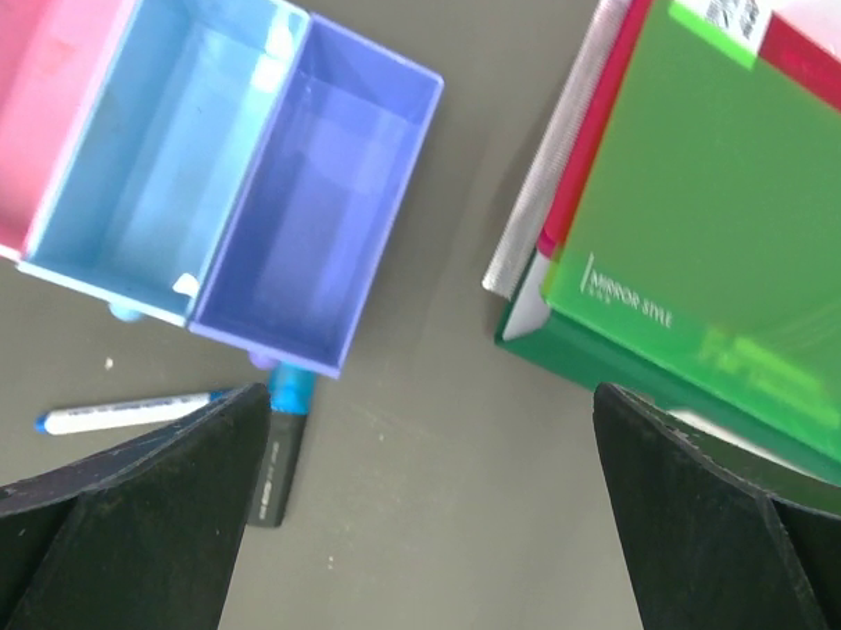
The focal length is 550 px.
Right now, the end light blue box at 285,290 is 8.4 inches from the gripper tips.
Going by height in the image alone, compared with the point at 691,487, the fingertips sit higher.
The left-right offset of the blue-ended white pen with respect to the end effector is 6.9 inches to the left.
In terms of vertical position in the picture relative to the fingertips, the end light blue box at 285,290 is further up.
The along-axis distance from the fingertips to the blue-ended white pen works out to 3.2 inches.
